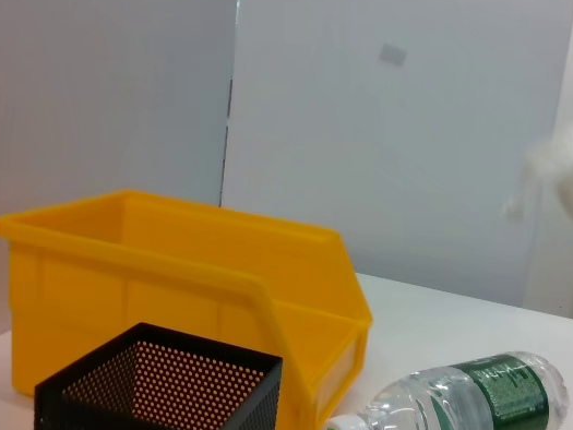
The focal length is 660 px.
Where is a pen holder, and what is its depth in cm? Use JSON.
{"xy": [159, 391], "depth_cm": 30.5}
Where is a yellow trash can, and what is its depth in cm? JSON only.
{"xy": [99, 265], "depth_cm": 39.5}
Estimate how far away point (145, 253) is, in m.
0.380
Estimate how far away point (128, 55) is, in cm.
63.2
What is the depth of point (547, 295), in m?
2.552
